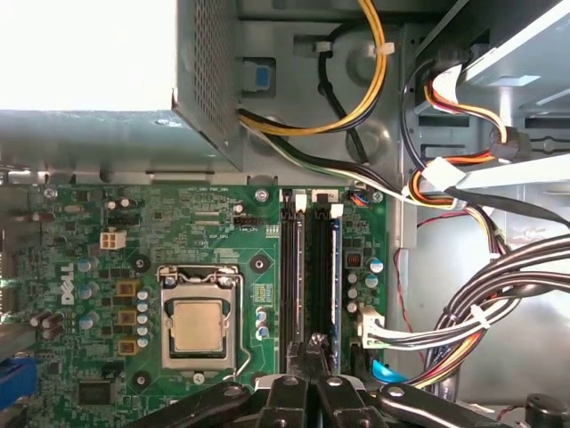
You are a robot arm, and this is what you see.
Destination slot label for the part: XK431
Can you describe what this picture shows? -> It shows the inside of an open desktop computer, with a green Dell circuit board, a processor, memory modules and bundles of coloured cables, and a dark gripper at the bottom edge.
Next, the distance between point column 480, row 104 and the silver processor @ column 198, row 326. I need it in cm. Roughly is fine. Number only. -> 22
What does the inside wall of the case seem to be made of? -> It seems to be made of grey sheet metal.
is the camera less than 17 cm away from the silver processor @ column 198, row 326 -> no
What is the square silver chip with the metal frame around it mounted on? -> The green circuit board
distance from camera to point column 26, row 179? I need it in cm. Roughly is fine. Number only. -> 23
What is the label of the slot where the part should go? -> XK431
